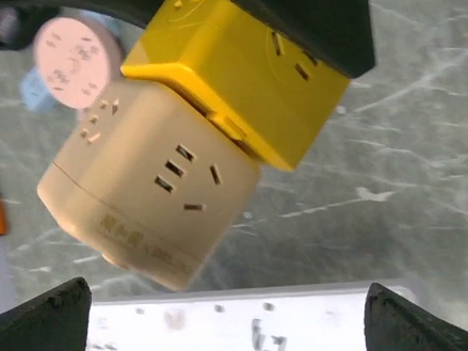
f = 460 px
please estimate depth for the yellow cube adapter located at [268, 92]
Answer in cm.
About 15.3 centimeters.
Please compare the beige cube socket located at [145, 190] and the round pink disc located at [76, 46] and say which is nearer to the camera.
The beige cube socket, I think.
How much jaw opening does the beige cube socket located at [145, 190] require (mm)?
roughly 67 millimeters
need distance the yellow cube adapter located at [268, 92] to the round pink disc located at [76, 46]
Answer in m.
I'd say 0.451 meters.
